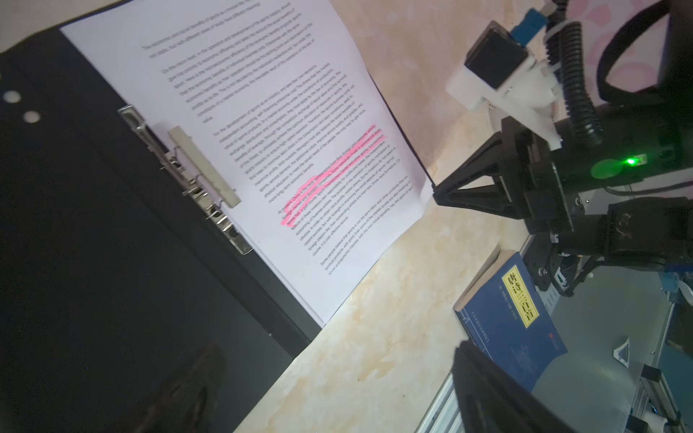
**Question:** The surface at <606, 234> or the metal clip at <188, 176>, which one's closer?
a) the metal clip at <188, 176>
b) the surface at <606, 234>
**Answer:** a

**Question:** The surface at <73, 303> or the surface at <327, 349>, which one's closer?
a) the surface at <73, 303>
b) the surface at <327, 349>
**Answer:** a

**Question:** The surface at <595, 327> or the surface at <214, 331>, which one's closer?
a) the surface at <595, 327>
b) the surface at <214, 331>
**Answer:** b

